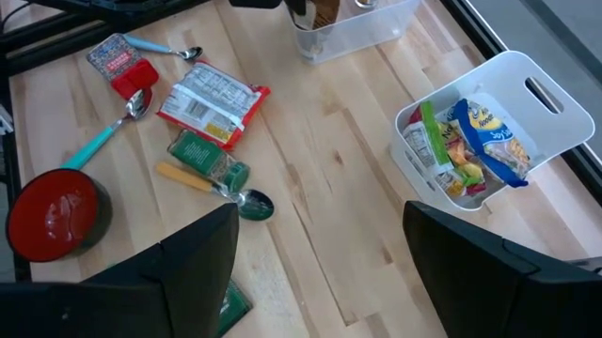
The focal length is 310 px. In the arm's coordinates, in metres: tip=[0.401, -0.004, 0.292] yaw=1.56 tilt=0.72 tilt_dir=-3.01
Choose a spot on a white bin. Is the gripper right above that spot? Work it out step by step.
White bin: pixel (557, 131)
Going straight down, the gripper lands at: (337, 262)
Gap right in the image ≈ 0.279 m
Gap up in the image ≈ 0.151 m
Image right, in the arm's axes = (cos(yaw), sin(yaw)) = (cos(1.56), sin(1.56)) = (0.011, 1.000)
Image up, in the arm's axes = (-sin(yaw), cos(yaw)) = (-1.000, 0.011)
Move = gap right * image right + gap up * image up = 0.279 * (0.011, 1.000) + 0.151 * (-1.000, 0.011) = (-0.148, 0.281) m
Target = tip + move = (0.401, -0.004) + (-0.148, 0.281) = (0.253, 0.277) m
Length of the move = sqrt((-0.148)^2 + 0.281^2) = 0.318 m
Lined up (within 0.02 m)? 0.318 >= 0.02, so no
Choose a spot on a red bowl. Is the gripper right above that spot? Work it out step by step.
Red bowl: pixel (59, 215)
Going straight down, the gripper lands at: (337, 262)
Gap right in the image ≈ -0.354 m
Gap up in the image ≈ 0.057 m
Image right, in the arm's axes = (cos(yaw), sin(yaw)) = (cos(1.56), sin(1.56)) = (0.011, 1.000)
Image up, in the arm's axes = (-sin(yaw), cos(yaw)) = (-1.000, 0.011)
Move = gap right * image right + gap up * image up = -0.354 * (0.011, 1.000) + 0.057 * (-1.000, 0.011) = (-0.061, -0.353) m
Target = tip + move = (0.401, -0.004) + (-0.061, -0.353) = (0.340, -0.357) m
Length of the move = sqrt((-0.061)^2 + (-0.353)^2) = 0.358 m
Lined up (within 0.02 m)? 0.358 >= 0.02, so no
